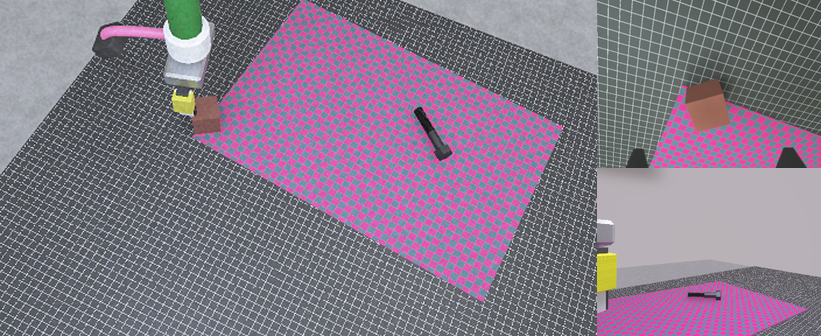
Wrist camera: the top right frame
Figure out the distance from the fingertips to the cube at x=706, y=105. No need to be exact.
7 cm
